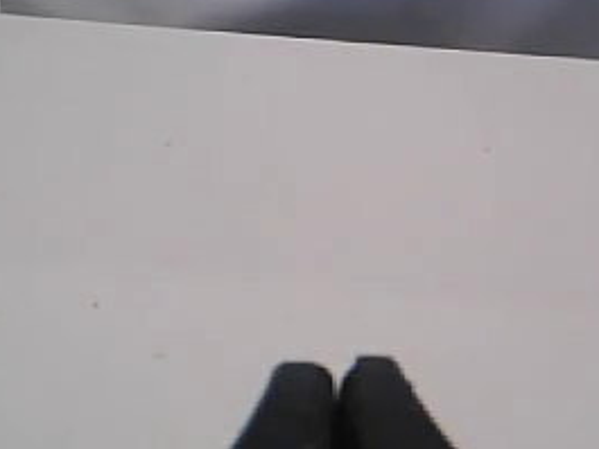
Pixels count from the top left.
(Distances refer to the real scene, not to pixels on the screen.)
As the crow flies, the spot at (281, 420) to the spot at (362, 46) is 57 centimetres.
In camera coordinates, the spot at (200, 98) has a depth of 59 centimetres.
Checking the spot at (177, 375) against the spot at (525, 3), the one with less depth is the spot at (177, 375).
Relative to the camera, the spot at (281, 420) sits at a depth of 10 centimetres.
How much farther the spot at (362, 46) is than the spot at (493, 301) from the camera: 20 centimetres.
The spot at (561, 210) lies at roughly 51 centimetres from the camera.
